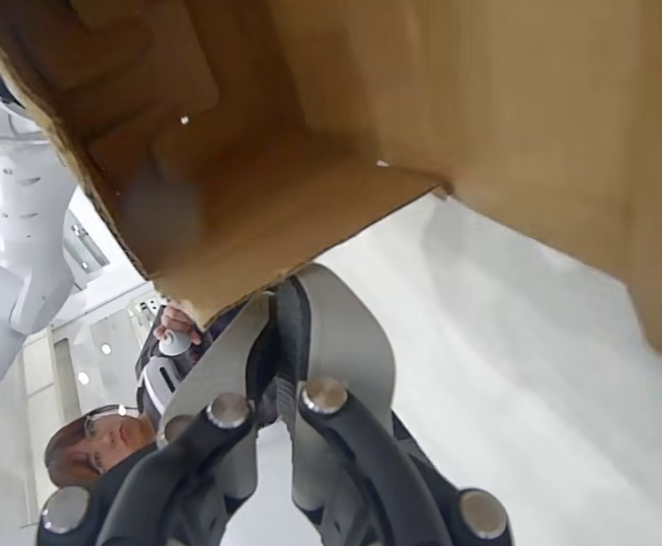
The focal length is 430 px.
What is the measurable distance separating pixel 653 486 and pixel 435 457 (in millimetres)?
189

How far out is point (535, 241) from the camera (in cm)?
8.4

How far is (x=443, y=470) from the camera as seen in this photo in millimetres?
261

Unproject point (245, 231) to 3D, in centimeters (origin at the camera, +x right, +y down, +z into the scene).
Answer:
(-2.4, -1.2, 11.5)

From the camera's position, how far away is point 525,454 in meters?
0.139

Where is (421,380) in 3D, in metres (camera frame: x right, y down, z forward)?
(0.042, 0.050, 0.205)

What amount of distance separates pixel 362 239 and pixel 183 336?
2.584ft

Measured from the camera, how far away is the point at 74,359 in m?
5.380

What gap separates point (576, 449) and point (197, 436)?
3.74 inches

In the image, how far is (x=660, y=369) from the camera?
0.072 meters

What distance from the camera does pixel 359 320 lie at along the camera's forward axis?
0.325ft

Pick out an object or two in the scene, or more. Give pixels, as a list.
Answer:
- carton (537, 18)

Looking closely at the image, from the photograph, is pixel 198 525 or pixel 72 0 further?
pixel 72 0

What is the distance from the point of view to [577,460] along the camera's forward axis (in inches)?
4.37

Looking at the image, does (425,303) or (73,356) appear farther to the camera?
(73,356)

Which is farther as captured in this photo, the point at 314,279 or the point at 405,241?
the point at 405,241

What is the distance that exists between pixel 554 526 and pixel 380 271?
0.366 feet

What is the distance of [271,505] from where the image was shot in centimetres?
39.0
